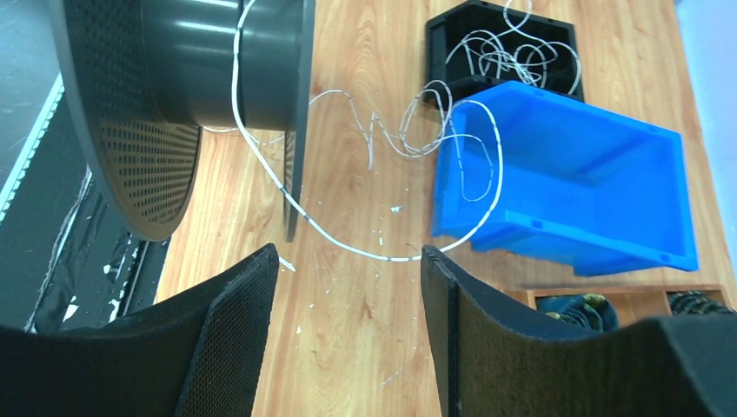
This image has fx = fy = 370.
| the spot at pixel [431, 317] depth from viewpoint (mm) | 130 |
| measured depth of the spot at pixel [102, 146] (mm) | 120 |
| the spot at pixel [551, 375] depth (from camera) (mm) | 51 |
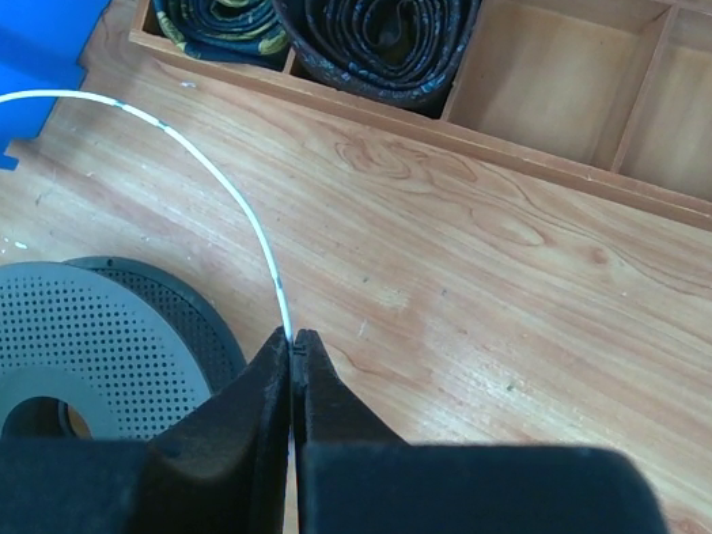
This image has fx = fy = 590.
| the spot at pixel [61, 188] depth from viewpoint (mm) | 362 |
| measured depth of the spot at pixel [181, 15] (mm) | 297 |
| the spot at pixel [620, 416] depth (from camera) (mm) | 339 |
